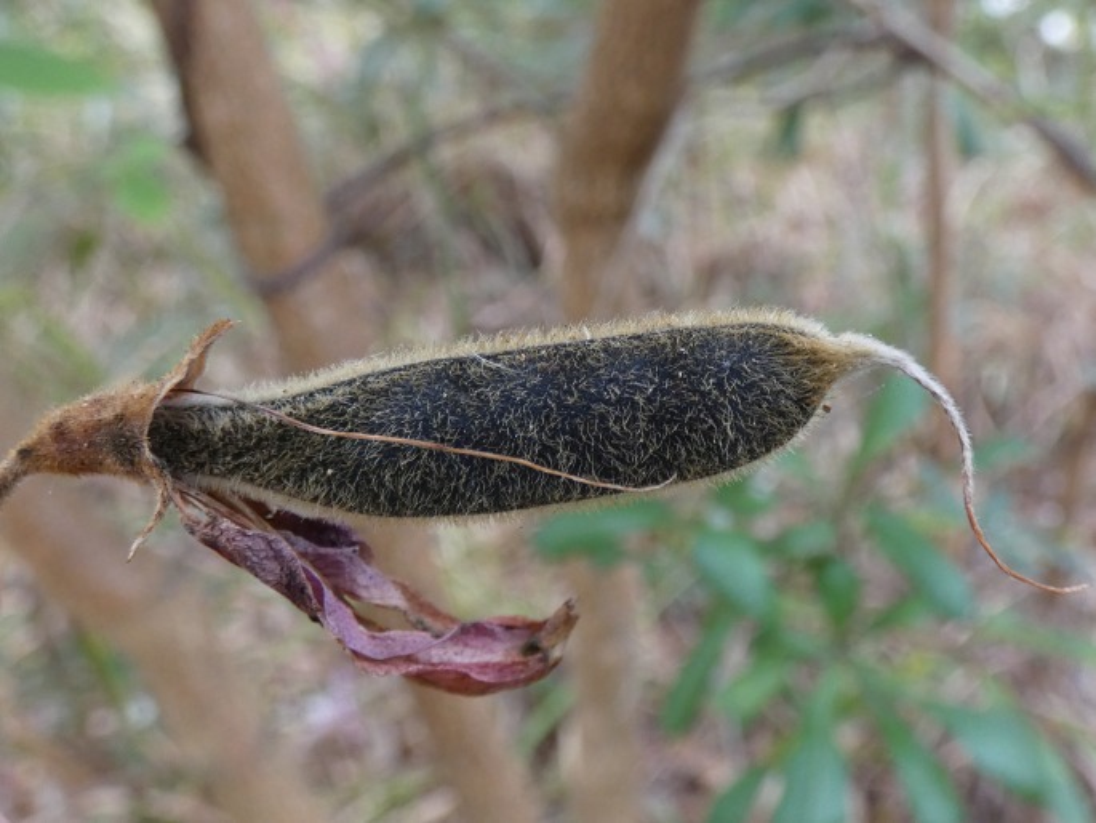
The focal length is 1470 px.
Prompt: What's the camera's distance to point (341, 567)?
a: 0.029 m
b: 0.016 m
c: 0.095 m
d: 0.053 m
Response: c

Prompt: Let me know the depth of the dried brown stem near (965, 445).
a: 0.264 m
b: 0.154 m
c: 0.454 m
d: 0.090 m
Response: d

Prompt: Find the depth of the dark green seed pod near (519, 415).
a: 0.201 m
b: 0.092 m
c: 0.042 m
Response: b

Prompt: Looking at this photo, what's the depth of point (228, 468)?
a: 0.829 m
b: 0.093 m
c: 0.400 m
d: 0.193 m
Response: b

